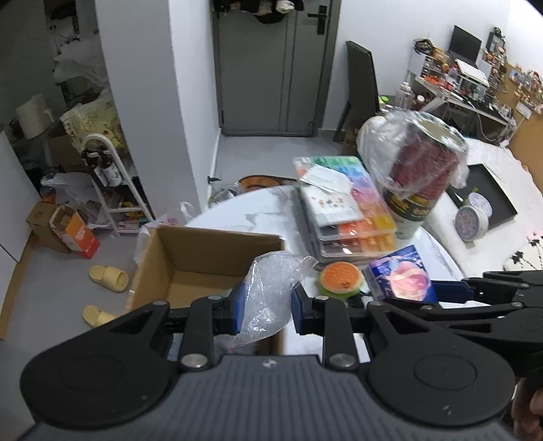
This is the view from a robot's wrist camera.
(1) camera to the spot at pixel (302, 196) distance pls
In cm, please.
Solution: Its depth is about 39.3 centimeters.
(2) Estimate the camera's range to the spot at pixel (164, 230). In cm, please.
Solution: Looks like 28.2 centimeters.
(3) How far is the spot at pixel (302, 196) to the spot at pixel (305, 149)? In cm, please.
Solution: 149.9 centimeters
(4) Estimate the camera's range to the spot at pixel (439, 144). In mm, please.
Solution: I'd estimate 265 millimeters.
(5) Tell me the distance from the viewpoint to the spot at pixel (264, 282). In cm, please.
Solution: Around 14.8 centimeters.
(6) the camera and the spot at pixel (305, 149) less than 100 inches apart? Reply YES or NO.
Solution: YES
